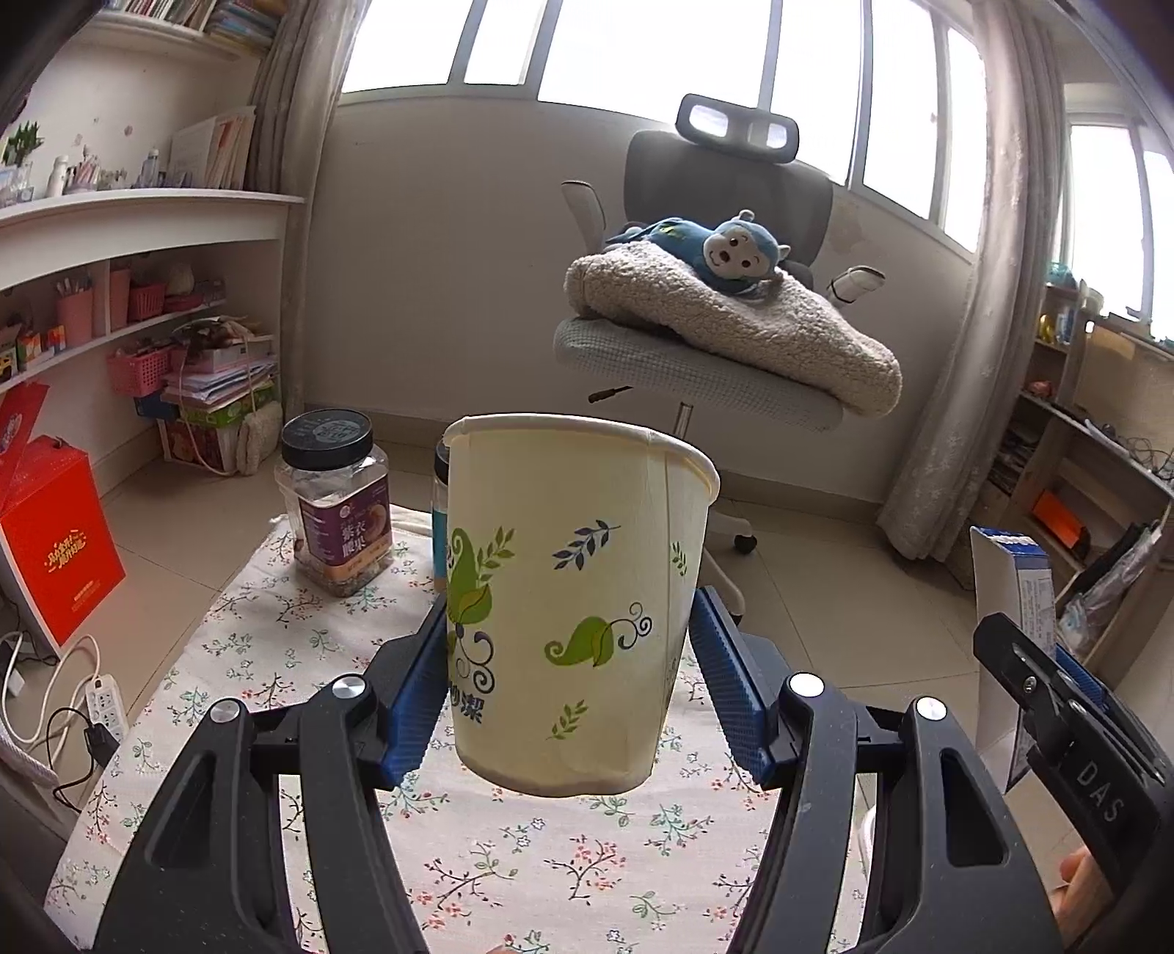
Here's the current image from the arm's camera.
grip width for the paper cup at (577, 521) (inches): 2.1
the paper cup at (577, 521) z-depth (inches): 3.3
